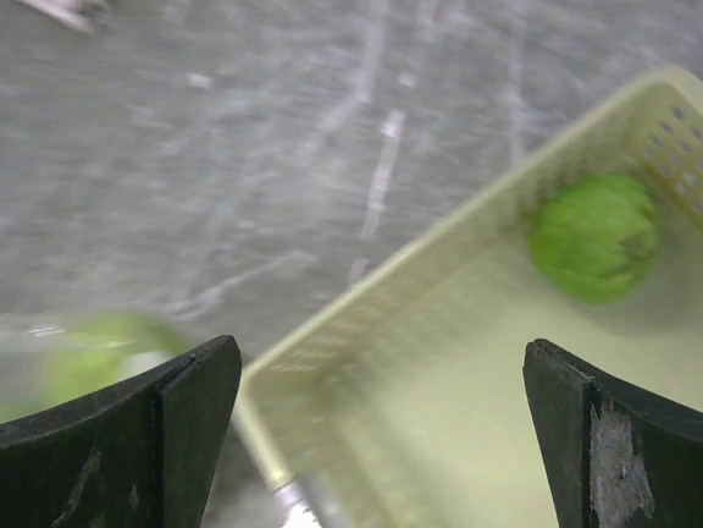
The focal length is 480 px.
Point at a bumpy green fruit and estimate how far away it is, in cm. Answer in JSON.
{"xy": [592, 237], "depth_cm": 24.4}
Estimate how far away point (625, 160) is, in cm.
30.9
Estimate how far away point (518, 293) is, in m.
0.32
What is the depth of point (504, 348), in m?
0.32
